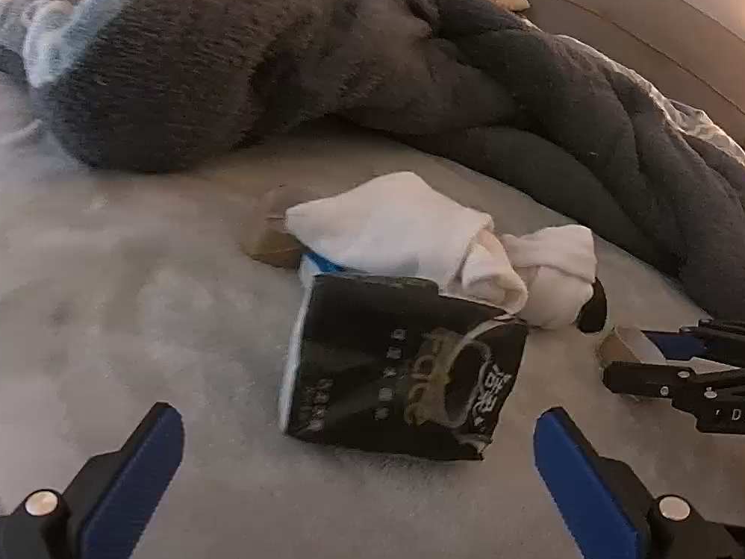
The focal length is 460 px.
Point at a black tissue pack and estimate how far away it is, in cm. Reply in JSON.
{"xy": [399, 368], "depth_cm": 14.0}
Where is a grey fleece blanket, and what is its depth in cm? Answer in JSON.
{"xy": [183, 58], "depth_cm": 19.1}
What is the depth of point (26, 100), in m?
0.270
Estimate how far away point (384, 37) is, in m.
0.289
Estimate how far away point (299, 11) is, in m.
0.240
